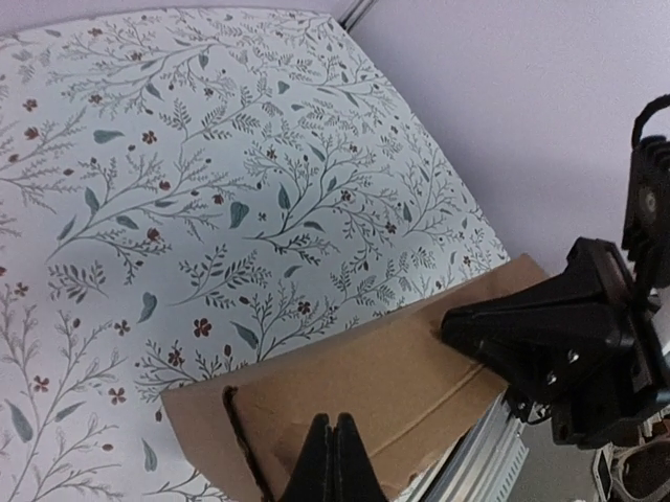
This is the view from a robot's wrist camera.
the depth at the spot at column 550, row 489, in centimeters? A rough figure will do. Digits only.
45
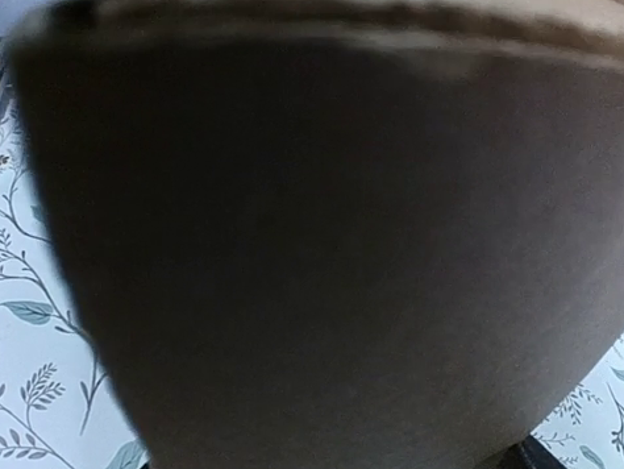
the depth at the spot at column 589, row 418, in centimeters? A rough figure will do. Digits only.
21
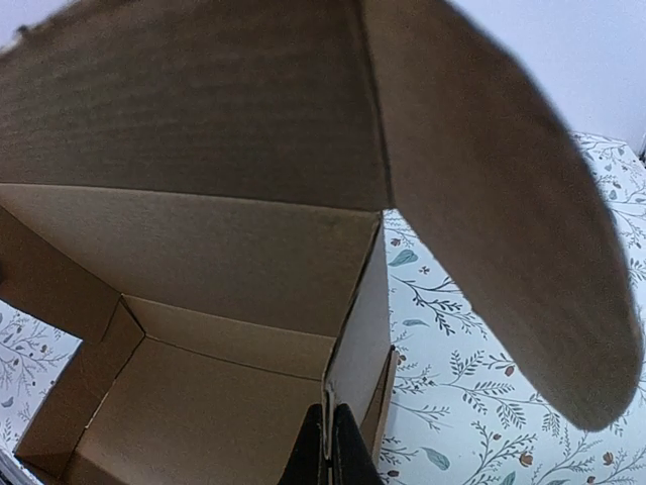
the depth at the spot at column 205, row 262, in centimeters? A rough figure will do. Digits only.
17
